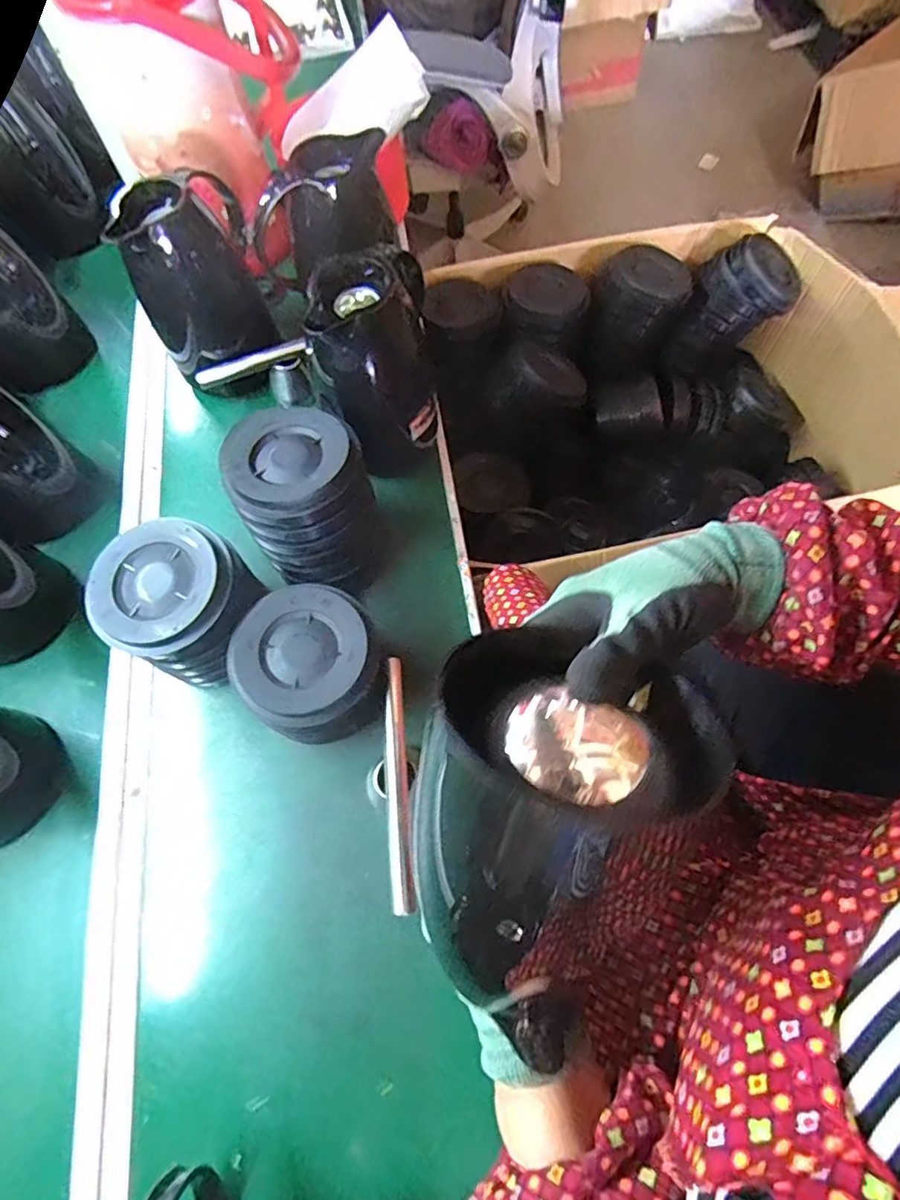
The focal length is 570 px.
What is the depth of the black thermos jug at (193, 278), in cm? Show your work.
Endpoints: (149, 177), (240, 356)
True size: about 22.2 cm
Size in the image = sqrt((240 - 149)^2 + (356 - 177)^2) = 201 px
Depth = focal length * true size / size in the image = 570 * 22.2 / 201 = 63.0 cm
